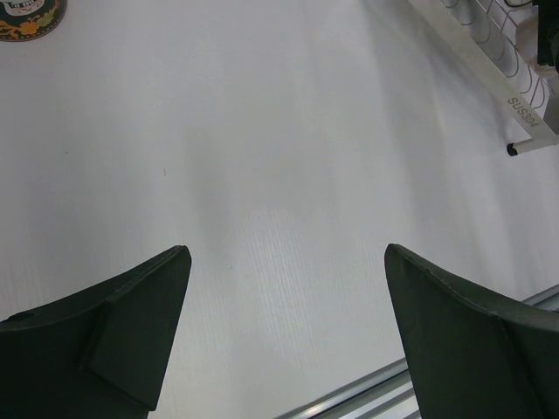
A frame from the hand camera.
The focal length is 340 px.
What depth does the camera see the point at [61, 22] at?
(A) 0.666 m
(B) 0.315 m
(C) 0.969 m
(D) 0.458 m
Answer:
(B) 0.315 m
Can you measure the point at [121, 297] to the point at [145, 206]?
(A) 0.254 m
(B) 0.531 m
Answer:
(A) 0.254 m
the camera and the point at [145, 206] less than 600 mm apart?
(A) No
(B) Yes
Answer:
(B) Yes
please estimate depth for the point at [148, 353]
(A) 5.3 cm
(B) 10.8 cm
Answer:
(B) 10.8 cm
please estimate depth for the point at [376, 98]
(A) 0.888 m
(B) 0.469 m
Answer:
(B) 0.469 m
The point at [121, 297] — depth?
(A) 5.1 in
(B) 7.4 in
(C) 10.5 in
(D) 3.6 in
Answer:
(D) 3.6 in
